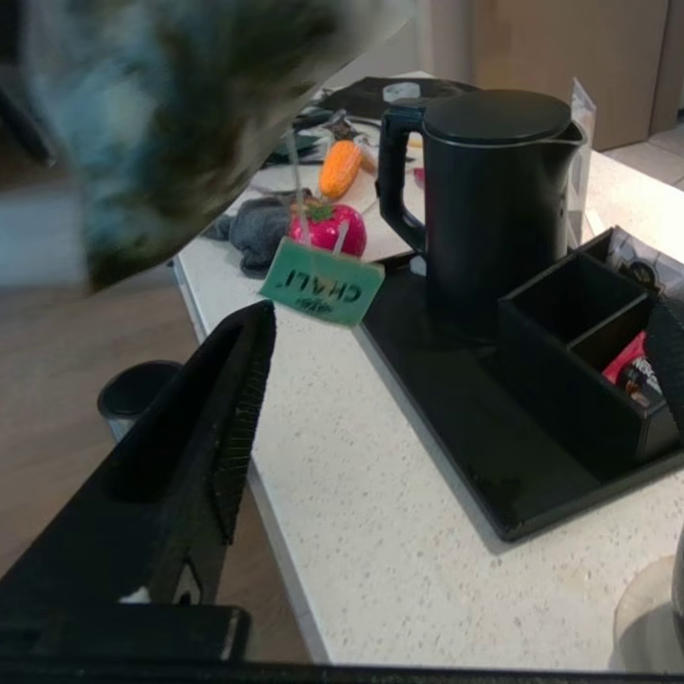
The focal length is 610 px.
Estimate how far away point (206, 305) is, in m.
0.68
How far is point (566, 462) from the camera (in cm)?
43.3
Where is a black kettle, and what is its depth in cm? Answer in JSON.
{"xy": [501, 134], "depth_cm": 46.0}
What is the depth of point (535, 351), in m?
0.47
